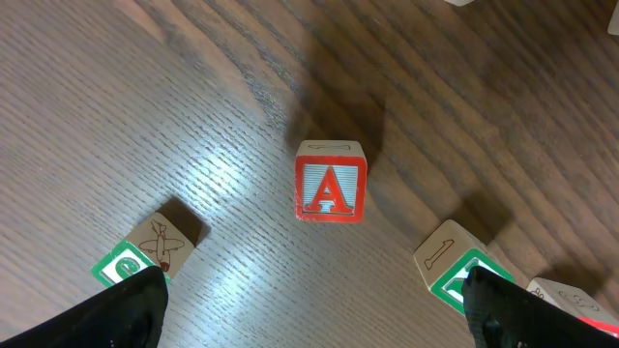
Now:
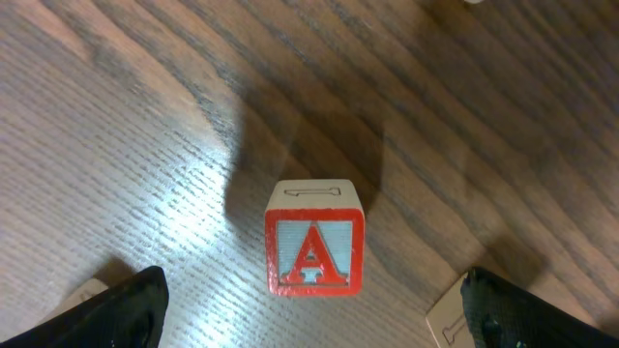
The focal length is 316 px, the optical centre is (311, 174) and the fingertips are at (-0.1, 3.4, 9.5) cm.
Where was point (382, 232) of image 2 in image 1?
[381, 184]
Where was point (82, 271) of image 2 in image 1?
[149, 206]
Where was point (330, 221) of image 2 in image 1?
[342, 166]
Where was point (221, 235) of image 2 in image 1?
[256, 181]
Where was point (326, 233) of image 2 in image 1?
[338, 175]
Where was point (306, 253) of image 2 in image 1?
[323, 189]
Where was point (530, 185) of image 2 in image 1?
[500, 151]
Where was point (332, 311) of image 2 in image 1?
[339, 247]
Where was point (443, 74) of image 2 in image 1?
[433, 61]
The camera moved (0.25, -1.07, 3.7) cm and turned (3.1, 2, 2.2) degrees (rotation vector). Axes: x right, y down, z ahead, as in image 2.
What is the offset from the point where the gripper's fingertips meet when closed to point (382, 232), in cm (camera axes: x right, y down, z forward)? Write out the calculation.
Same point in image 1: (381, 184)
Lens distortion: small
Without the rotation = (381, 184) rotated by (-3.1, -2, -2.2) degrees = (370, 199)
Disparity in y = 199 - 232 = -33 px
Pixels from centre = 199 - 174 = 25 px
Depth = (focal length × move down - pixels from centre × move ahead) / disparity = (316 × (-1.07) - 25 × 3.7) / (-33) = (-338.12 - 92.5) / (-33) = -430.62 / (-33) = 13.0 cm
Right of the camera = (x - centre x) × depth / focal length = (382 - 311) × 13.0 / 316 = 2.9 cm
Down from the camera = (y - centre y) × depth / focal length = (232 - 174) × 13.0 / 316 = 2.4 cm
Offset = (right, down, depth) - fingertips = (2.9, 2.4, 13.0) - (-0.1, 3.4, 9.5) = (3.0, -1.0, 3.5) cm
Is that point where the fingertips would close? no
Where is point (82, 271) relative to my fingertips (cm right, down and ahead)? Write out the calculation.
Same point in image 1: (149, 206)
Lens distortion: small
Without the rotation = (149, 206) rotated by (-3.1, -2, -2.2) degrees = (135, 231)
Disparity in x = 135 - 82 = 53 px
Pixels from centre = 135 - 311 = -176 px
Depth = (focal length × move right - pixels from centre × move ahead) / disparity = (316 × 0.25 - (-176) × 3.7) / 53 = (79 - (-651.2)) / 53 = 730.2 / 53 = 13.8 cm
Right of the camera ≈ -10.2 cm
Down from the camera ≈ 4.3 cm
Offset = (right, down, depth) - fingertips = (-10.2, 4.3, 13.8) - (-0.1, 3.4, 9.5) = (-10.1, 0.9, 4.3) cm
Is that point where the fingertips would close? no
